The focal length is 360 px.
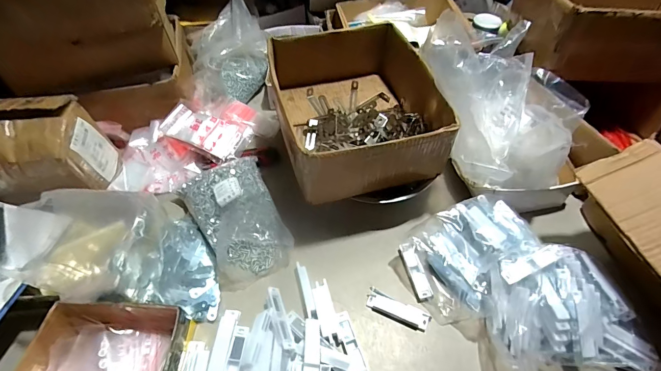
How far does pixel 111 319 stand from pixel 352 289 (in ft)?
1.141

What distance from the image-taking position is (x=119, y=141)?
732 millimetres

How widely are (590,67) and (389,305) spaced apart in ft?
1.920

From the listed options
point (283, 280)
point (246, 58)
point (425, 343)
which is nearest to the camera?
point (425, 343)

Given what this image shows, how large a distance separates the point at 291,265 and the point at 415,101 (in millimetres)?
373

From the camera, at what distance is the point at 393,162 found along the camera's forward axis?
54.6cm

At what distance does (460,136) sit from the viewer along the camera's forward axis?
667mm

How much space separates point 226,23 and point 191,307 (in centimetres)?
62.5

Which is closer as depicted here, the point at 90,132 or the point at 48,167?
the point at 48,167

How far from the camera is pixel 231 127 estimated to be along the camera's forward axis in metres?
0.722

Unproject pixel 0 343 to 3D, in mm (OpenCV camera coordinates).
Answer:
(-469, 224, 504)

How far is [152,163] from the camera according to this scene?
27.05 inches

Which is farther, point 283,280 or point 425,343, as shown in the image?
point 283,280

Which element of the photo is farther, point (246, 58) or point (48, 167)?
point (246, 58)

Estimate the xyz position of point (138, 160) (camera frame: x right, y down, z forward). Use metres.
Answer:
(-0.370, -0.048, 0.685)

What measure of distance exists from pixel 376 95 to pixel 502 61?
0.237 m

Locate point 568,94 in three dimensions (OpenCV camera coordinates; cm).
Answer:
(41.6, -15.9, 62.0)

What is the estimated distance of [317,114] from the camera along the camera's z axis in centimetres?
70.6

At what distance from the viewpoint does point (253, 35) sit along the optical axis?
0.801 meters

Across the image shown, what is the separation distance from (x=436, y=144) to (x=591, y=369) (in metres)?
0.380

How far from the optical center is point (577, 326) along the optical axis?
1.545 ft

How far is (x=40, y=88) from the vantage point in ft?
2.154

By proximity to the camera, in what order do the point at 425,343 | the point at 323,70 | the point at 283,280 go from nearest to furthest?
the point at 425,343
the point at 283,280
the point at 323,70
